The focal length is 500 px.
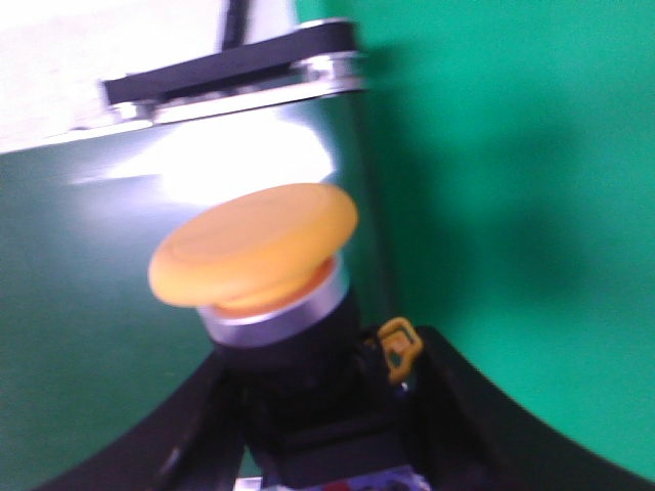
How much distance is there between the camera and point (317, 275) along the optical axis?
0.303 feet

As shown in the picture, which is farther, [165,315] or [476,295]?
[476,295]

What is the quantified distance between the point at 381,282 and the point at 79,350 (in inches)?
5.19

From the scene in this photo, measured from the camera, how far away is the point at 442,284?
26.1cm

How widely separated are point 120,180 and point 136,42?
105mm

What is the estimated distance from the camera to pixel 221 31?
262 mm

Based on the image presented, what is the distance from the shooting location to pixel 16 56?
278 mm

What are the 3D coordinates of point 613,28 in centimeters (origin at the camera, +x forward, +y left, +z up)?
(23.8, -13.5, 9.6)

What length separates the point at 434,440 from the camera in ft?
0.23

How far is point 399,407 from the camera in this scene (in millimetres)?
87

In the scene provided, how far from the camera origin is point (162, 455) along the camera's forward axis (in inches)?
2.66

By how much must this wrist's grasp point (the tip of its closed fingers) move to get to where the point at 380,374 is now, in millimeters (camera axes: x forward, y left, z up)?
(-21, -8, 5)

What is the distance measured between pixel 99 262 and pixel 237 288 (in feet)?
0.48

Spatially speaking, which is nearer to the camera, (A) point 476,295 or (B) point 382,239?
(B) point 382,239

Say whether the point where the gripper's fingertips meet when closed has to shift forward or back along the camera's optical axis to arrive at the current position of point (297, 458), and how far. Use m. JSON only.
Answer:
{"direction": "back", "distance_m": 0.026}

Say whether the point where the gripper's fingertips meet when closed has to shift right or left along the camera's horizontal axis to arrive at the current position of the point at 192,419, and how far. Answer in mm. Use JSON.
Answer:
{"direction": "left", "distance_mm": 23}

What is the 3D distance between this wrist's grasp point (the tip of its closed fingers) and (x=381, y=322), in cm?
8.8

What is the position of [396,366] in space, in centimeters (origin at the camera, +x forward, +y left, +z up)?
(9.6, -1.4, -2.5)

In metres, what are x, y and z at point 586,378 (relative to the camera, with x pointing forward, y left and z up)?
(0.259, -0.134, -0.074)

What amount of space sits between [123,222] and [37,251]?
0.04m

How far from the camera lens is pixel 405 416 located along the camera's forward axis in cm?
8.2

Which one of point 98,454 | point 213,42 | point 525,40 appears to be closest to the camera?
point 98,454

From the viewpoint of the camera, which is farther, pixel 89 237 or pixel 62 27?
pixel 62 27

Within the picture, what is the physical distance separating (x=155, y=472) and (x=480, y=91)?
0.23m

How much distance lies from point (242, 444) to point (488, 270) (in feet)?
0.69

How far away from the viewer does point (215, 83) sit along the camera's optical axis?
205 mm

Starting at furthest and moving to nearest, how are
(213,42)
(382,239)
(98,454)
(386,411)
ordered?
(213,42), (382,239), (386,411), (98,454)
